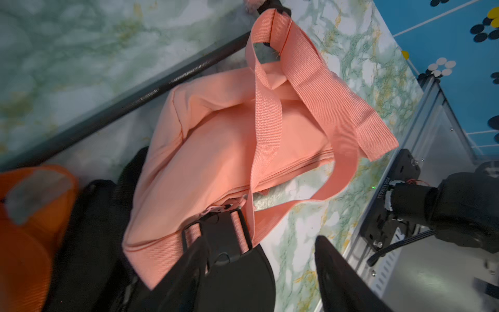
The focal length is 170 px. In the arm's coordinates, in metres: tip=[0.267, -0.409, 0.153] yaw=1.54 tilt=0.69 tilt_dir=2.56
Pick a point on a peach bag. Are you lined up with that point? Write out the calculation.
Peach bag: pixel (215, 134)
Spot straight below the gripper: (223, 209)
Error right in the picture ≈ -0.008 m
Error up in the picture ≈ 0.072 m
Picture right, in the arm's axes = (cos(yaw), sin(yaw)) = (cos(1.54), sin(1.54)) = (0.031, 1.000)
Picture up, in the arm's axes = (-sin(yaw), cos(yaw)) = (-1.000, 0.031)
Move = error right × picture right + error up × picture up = -0.008 × (0.031, 1.000) + 0.072 × (-1.000, 0.031) = (-0.072, -0.006) m
New position = tip + move = (0.267, -0.409) + (-0.072, -0.006) = (0.195, -0.415) m
Distance to move = √((-0.072)² + (-0.006)²) = 0.072 m
Lined up (within 0.02 m)? 0.072 ≥ 0.02, so no
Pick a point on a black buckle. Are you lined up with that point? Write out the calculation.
Black buckle: pixel (215, 223)
Spot straight below the gripper: (223, 209)
Error right in the picture ≈ -0.009 m
Error up in the picture ≈ -0.010 m
Picture right, in the arm's axes = (cos(yaw), sin(yaw)) = (cos(1.54), sin(1.54)) = (0.031, 1.000)
Picture up, in the arm's axes = (-sin(yaw), cos(yaw)) = (-1.000, 0.031)
Move = error right × picture right + error up × picture up = -0.009 × (0.031, 1.000) + (-0.010) × (-1.000, 0.031) = (0.010, -0.009) m
New position = tip + move = (0.267, -0.409) + (0.010, -0.009) = (0.277, -0.418) m
Distance to move = √(0.010² + (-0.009)²) = 0.013 m
Lined up (within 0.02 m)? 0.013 < 0.02, so yes
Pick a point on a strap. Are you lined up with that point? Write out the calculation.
Strap: pixel (321, 90)
Spot straight below the gripper: (223, 209)
Error right in the picture ≈ 0.099 m
Error up in the picture ≈ 0.119 m
Picture right, in the arm's axes = (cos(yaw), sin(yaw)) = (cos(1.54), sin(1.54)) = (0.031, 1.000)
Picture up, in the arm's axes = (-sin(yaw), cos(yaw)) = (-1.000, 0.031)
Move = error right × picture right + error up × picture up = 0.099 × (0.031, 1.000) + 0.119 × (-1.000, 0.031) = (-0.116, 0.103) m
New position = tip + move = (0.267, -0.409) + (-0.116, 0.103) = (0.151, -0.306) m
Distance to move = √((-0.116)² + 0.103²) = 0.155 m
Lined up (within 0.02 m)? 0.155 ≥ 0.02, so no
